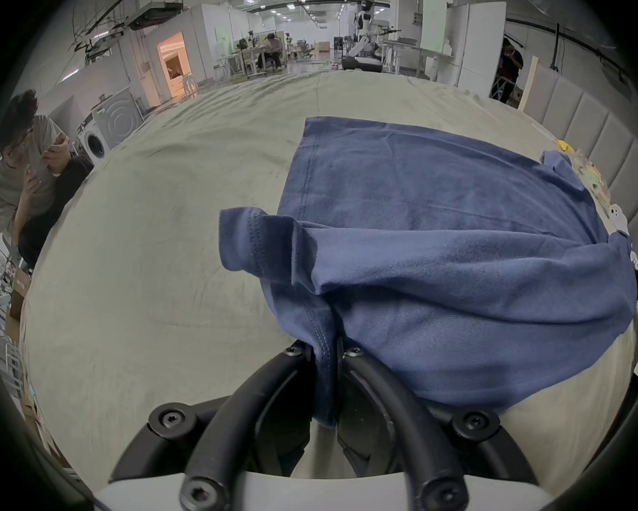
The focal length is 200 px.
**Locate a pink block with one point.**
I can't answer that: there isn't a pink block in the photo.

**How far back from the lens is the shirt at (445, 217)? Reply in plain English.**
Around 12.6 cm.

